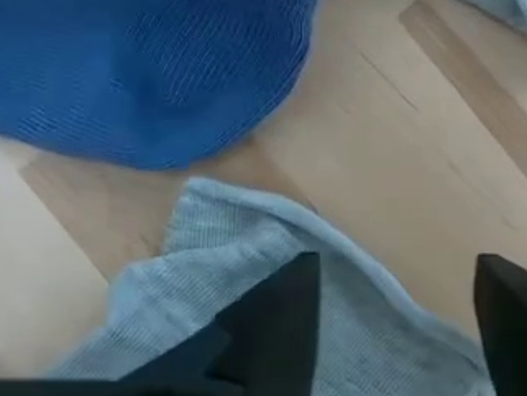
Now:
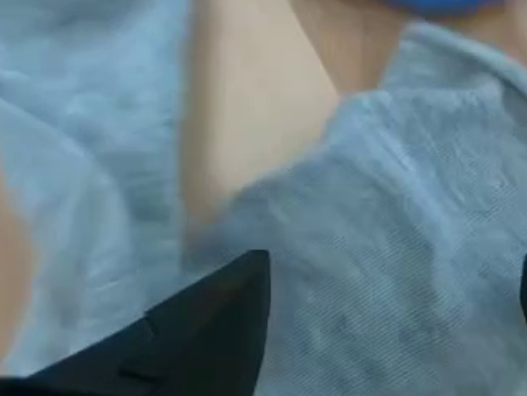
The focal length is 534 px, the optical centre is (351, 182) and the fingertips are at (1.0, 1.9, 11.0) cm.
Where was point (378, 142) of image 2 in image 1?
[159, 313]
